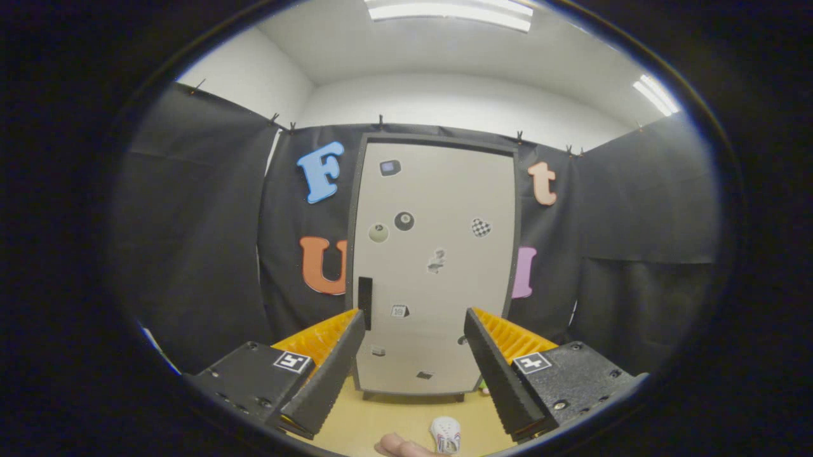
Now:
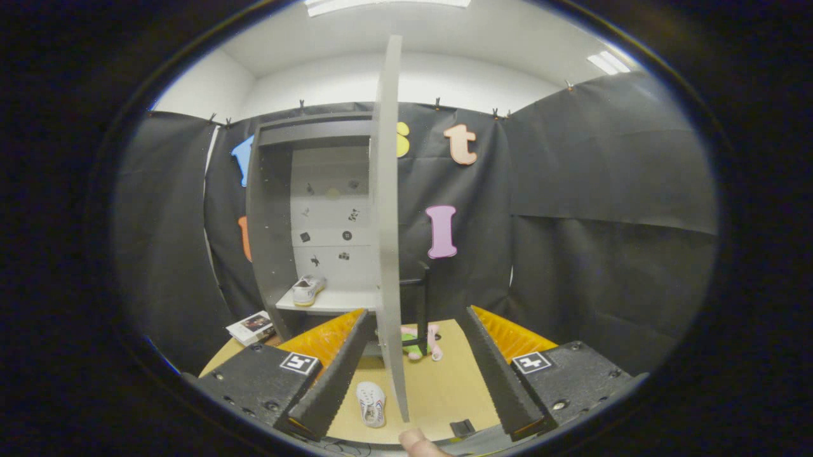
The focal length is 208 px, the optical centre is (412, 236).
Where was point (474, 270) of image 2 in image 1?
[541, 309]
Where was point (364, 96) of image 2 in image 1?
[446, 122]
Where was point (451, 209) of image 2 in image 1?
[532, 251]
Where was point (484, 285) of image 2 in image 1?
[548, 325]
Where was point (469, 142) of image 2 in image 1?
[549, 181]
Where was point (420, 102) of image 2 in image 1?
[503, 134]
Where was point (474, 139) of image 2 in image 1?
[554, 179]
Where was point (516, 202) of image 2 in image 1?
[587, 244]
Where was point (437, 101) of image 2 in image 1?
[519, 135]
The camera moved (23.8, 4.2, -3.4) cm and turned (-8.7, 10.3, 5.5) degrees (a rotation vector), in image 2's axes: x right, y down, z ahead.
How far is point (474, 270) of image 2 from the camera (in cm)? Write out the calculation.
In image 1: (541, 309)
Lens distortion: too large to triangulate
Depth ≈ 118.4 cm
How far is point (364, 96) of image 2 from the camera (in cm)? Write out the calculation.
In image 1: (446, 122)
Lens distortion: too large to triangulate
Depth ≈ 97.5 cm
